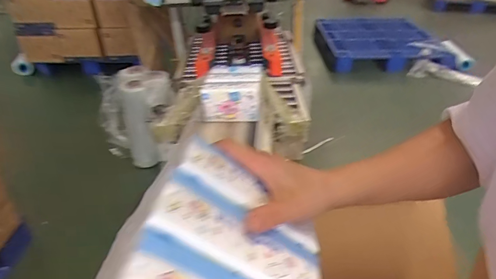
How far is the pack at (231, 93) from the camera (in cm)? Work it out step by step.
Edges: (200, 93), (259, 93)
True span ≈ 15.7 cm
Apparent span = 259 - 200 = 59 px
Focal length ≈ 350 px
Depth = focal length · true span / apparent span = 350 · 15.7 / 59 = 93.1 cm
